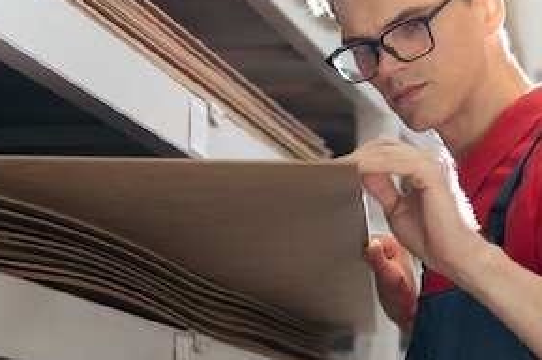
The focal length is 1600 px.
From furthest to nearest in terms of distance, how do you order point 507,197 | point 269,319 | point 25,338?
point 269,319
point 507,197
point 25,338

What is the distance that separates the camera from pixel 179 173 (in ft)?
4.33

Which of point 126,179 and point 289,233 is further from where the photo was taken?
point 289,233

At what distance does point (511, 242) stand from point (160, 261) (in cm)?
35

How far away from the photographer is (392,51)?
1.67 meters

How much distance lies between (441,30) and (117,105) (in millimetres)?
379

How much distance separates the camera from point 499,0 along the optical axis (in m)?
1.75

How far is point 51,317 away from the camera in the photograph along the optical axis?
1.33 m

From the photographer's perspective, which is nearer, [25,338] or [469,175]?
[25,338]

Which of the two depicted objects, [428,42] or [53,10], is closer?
[53,10]

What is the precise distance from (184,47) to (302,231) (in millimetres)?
291

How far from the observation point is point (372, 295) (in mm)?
2011

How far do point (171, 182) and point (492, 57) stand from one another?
0.53 m

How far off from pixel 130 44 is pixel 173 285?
10.3 inches

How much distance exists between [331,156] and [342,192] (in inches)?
43.5

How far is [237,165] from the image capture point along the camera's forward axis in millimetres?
1300

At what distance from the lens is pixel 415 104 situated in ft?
5.55

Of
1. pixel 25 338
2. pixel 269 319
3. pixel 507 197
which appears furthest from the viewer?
pixel 269 319

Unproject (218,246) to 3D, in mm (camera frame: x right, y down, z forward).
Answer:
(-54, 68, 1649)

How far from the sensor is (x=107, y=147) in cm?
221

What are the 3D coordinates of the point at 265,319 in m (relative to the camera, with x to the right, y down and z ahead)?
(-0.01, 0.17, 1.96)

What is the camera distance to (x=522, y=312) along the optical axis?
1.36 metres

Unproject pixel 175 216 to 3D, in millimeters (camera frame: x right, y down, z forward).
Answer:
(-89, 34, 1502)
